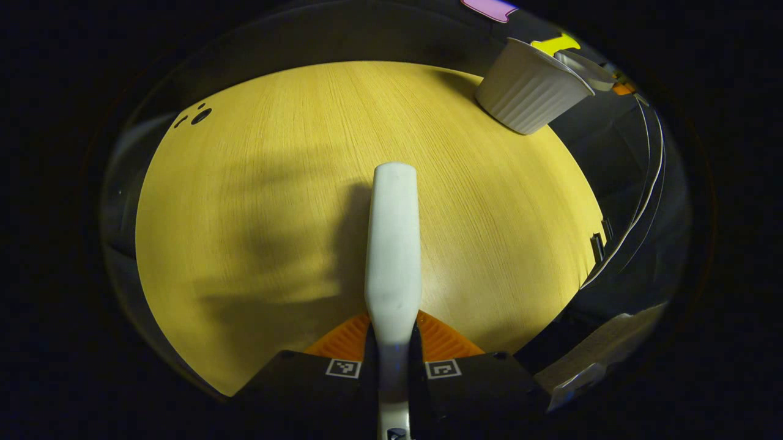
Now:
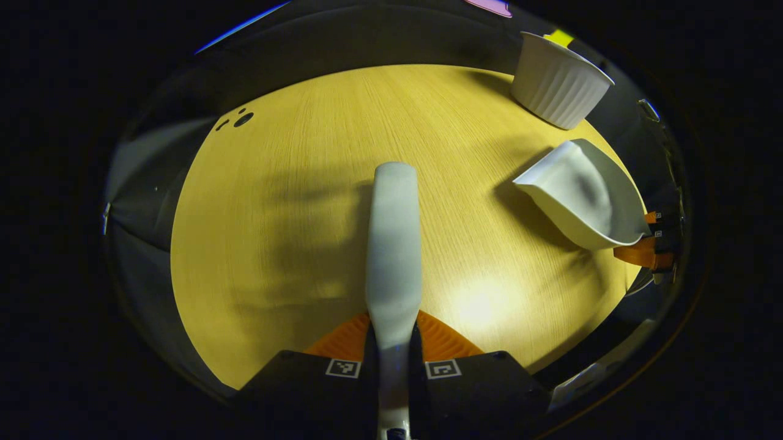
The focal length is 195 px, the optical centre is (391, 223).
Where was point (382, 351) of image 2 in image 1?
on the gripper
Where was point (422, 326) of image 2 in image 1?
on the gripper
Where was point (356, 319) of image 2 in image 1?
on the gripper
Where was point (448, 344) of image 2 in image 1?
on the gripper
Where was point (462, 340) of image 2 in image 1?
on the gripper
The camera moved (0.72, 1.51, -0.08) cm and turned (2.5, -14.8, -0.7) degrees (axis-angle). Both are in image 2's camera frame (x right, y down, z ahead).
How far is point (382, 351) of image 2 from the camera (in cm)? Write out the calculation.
Match in image 1: it moves with the camera, so can't triangulate
Depth by eye ≈ 8.5 cm
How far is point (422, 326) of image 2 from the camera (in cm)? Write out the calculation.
Match in image 1: it moves with the camera, so can't triangulate
Depth by eye ≈ 10.1 cm
